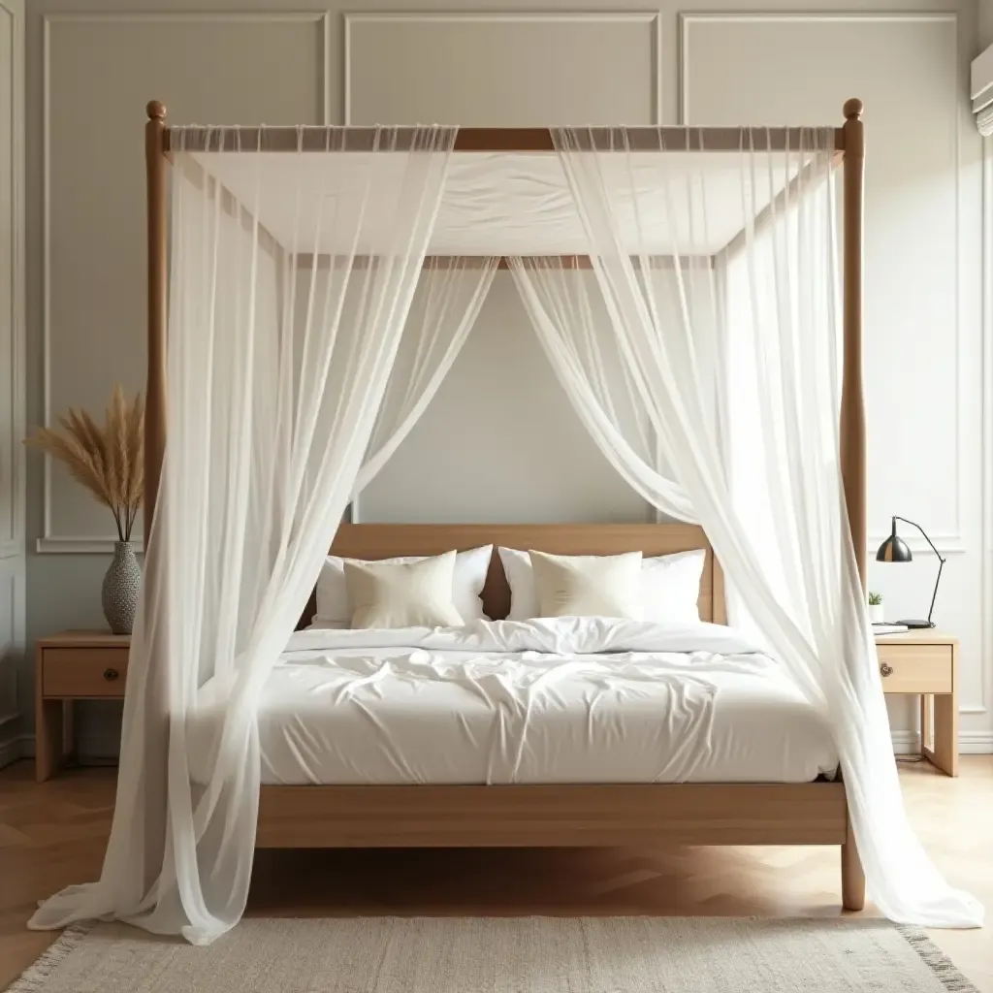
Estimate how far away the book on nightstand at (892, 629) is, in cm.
454.7
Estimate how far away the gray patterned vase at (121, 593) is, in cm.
460.5
